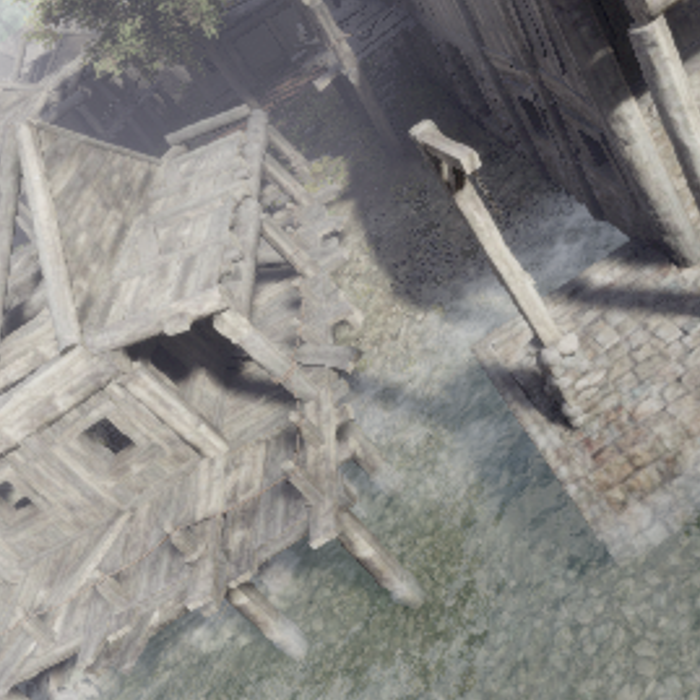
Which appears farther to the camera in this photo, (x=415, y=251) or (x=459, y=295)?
(x=415, y=251)

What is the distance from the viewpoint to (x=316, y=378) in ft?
50.0

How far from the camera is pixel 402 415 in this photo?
54.4 ft

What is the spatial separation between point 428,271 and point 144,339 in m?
7.40

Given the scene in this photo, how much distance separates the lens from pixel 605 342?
12800mm

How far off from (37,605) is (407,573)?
6.61 metres

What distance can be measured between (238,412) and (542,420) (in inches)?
240

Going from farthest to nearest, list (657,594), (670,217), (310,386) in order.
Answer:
(310,386) > (670,217) > (657,594)

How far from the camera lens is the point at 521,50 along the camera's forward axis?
13.6 m

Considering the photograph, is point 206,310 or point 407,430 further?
point 407,430

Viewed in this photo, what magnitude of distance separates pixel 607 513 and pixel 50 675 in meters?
11.1

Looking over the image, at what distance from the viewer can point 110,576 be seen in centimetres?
1348

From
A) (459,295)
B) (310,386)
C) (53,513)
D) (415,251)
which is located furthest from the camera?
(415,251)

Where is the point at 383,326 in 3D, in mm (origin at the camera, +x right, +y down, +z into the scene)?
(738, -629, 18626)

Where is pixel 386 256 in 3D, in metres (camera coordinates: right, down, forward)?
(0.87, -2.38, 20.16)

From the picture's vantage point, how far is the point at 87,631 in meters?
13.8

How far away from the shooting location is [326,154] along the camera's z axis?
2409 cm

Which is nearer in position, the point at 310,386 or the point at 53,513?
the point at 310,386

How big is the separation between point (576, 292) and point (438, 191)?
7432 millimetres

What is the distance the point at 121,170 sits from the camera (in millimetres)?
18639

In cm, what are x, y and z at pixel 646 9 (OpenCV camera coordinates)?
(340, -394, 916)

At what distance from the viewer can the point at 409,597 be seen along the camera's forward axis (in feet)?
44.3

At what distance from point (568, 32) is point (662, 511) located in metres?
6.66
